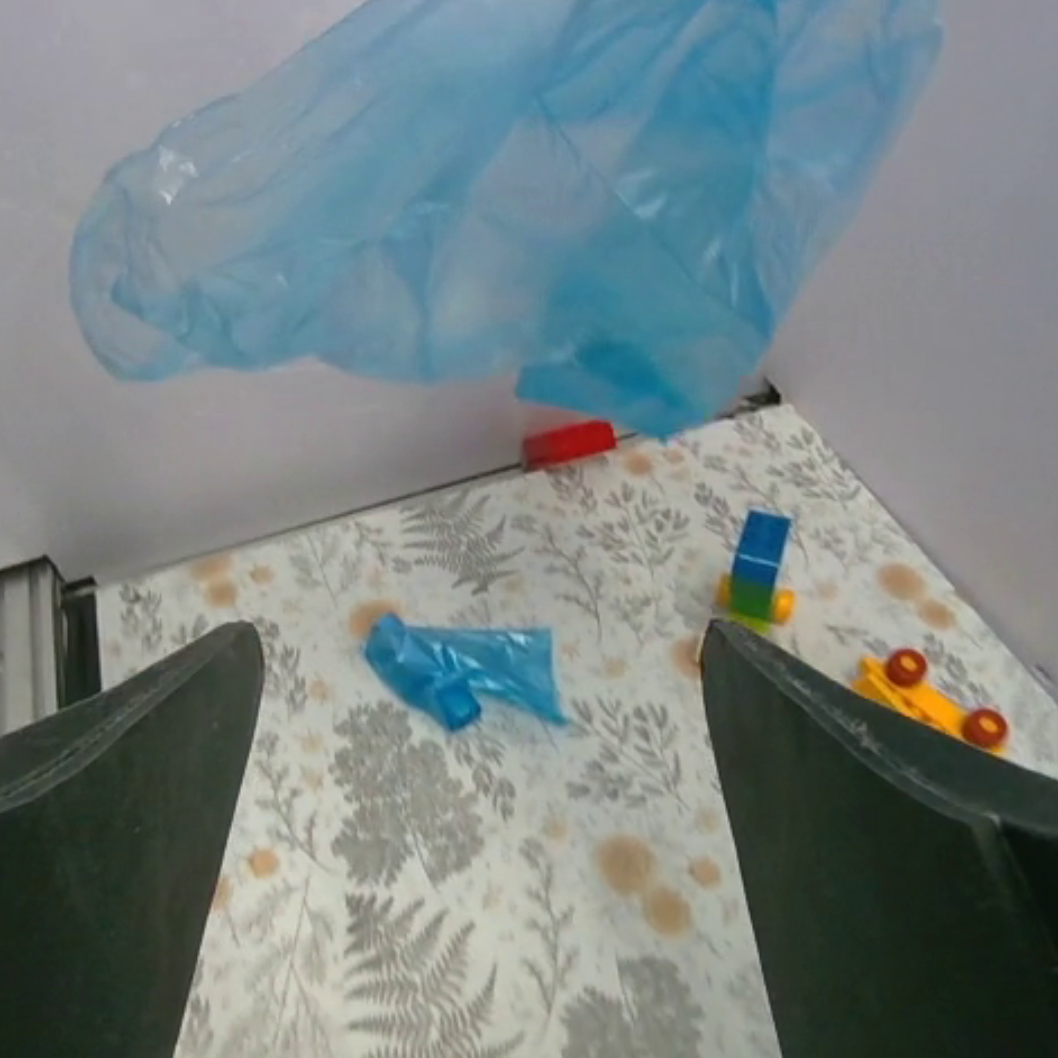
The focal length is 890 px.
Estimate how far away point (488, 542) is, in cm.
80.1
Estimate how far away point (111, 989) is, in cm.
9.3
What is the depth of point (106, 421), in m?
0.719
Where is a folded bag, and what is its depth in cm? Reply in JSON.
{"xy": [443, 661], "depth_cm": 69.1}
